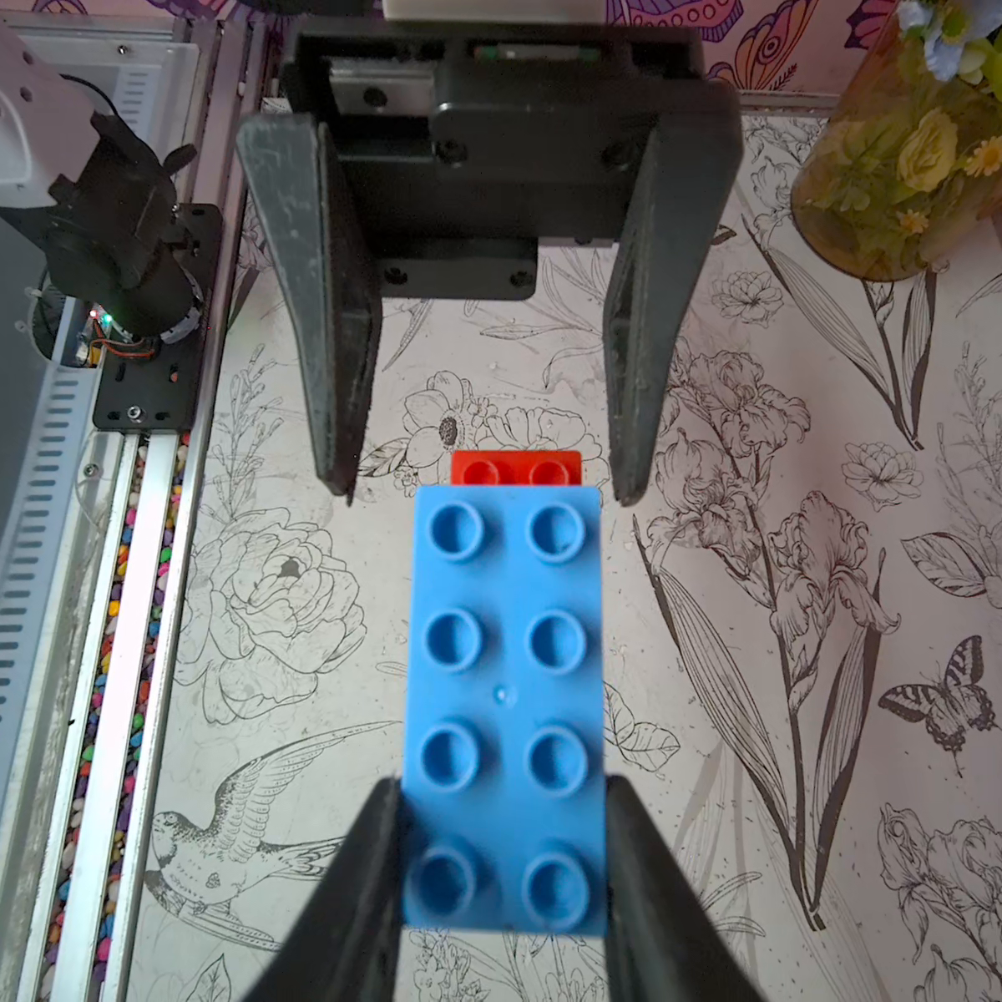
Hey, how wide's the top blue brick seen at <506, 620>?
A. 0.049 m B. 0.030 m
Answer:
B
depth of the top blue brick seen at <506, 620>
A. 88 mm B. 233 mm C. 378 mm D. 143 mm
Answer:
A
